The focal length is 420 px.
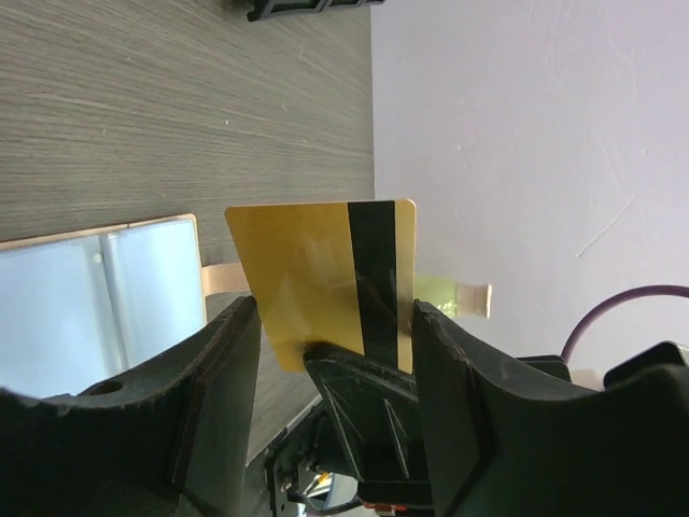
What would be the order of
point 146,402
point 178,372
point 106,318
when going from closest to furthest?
1. point 146,402
2. point 178,372
3. point 106,318

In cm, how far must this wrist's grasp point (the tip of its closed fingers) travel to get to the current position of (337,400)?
4.5

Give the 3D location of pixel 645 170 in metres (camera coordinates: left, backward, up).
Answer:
(-0.412, -0.575, 0.124)

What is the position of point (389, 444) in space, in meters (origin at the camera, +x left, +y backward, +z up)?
(-0.020, -0.189, -0.082)

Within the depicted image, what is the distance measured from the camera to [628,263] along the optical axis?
598 millimetres

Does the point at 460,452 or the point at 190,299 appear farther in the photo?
the point at 190,299

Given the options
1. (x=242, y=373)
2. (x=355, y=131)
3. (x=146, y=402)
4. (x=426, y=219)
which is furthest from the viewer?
(x=426, y=219)

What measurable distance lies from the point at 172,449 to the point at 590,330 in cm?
68.5

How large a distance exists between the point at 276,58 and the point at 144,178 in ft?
0.669

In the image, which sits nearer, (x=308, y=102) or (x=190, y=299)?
(x=190, y=299)

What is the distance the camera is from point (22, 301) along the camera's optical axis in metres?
0.190

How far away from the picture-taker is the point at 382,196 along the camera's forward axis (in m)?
0.705

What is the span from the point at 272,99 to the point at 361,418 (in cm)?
31.1

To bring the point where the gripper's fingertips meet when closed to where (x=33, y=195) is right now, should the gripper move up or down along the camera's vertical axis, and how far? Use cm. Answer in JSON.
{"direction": "up", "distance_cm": 4.9}

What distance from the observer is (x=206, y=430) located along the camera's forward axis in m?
0.087

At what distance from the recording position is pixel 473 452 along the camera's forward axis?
0.080m

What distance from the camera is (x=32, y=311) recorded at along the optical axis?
195 millimetres

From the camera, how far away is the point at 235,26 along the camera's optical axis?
13.24 inches

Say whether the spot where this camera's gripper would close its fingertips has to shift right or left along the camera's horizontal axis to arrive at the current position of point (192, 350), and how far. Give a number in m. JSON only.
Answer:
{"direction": "left", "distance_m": 0.032}

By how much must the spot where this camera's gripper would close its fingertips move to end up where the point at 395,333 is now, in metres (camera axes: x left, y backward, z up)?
(-0.021, -0.003, -0.008)

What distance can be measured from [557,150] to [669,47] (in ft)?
0.582

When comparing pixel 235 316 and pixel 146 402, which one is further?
pixel 235 316

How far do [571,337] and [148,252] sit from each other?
60.4 cm

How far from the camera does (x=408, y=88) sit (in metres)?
0.671

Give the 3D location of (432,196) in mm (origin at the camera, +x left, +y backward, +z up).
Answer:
(-139, -680, 103)

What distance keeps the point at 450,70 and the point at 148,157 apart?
0.533 meters

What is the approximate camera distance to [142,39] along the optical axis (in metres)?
0.254
